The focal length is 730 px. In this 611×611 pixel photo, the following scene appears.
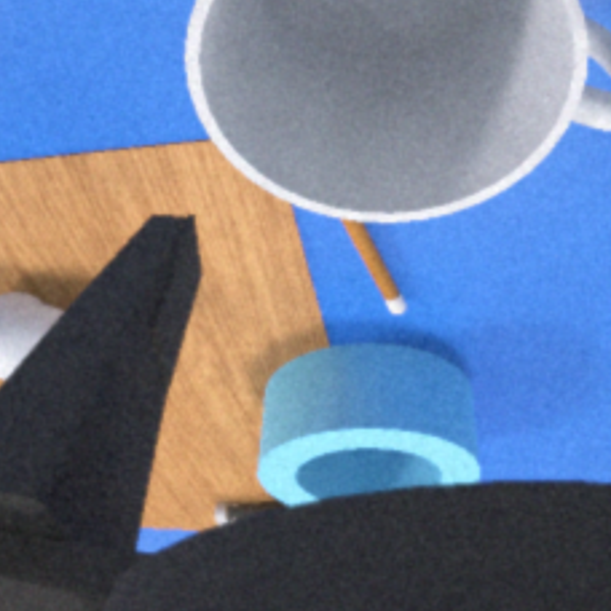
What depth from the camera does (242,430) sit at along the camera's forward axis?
1.447 ft

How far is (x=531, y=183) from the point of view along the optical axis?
0.899ft

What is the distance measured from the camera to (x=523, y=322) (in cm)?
34.5

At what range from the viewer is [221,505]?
52.8 centimetres

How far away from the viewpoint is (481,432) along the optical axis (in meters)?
0.434

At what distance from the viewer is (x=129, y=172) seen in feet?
0.922

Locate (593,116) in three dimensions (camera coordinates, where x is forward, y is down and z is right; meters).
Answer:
(0.166, -0.045, 0.071)

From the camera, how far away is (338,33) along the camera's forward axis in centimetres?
22.3

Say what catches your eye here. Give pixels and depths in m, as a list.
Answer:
- mug (395, 22): 0.218 m
- pen (376, 263): 0.305 m
- bulb (9, 330): 0.322 m

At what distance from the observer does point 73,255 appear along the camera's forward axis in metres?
0.324
